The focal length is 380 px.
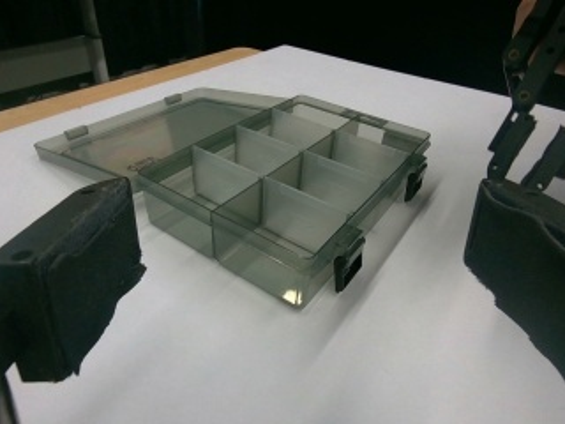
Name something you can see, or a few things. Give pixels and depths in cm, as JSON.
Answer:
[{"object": "box", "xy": [281, 186], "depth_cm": 24.0}]

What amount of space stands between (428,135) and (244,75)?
0.318 meters

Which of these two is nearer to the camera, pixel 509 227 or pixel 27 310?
pixel 27 310

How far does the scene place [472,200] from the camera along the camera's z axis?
12.59 inches

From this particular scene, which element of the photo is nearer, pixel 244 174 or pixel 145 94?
pixel 244 174

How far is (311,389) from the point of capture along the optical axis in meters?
0.177

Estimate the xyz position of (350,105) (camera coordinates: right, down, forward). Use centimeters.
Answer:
(8.4, -13.2, 47.5)

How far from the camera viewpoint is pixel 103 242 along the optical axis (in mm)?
78

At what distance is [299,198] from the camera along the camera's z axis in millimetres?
237

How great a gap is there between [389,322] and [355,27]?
103.3 cm

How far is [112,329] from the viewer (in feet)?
0.643

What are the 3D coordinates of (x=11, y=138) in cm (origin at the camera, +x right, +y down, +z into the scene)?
(-25.0, -6.8, 34.7)

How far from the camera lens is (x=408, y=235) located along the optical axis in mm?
276

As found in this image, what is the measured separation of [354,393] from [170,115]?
33.6 centimetres

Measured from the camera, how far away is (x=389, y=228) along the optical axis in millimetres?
281

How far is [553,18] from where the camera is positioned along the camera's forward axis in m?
0.189

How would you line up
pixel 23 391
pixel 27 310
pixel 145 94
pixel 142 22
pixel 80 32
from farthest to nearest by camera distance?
pixel 142 22
pixel 80 32
pixel 145 94
pixel 23 391
pixel 27 310

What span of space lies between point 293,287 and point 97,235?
0.141 metres
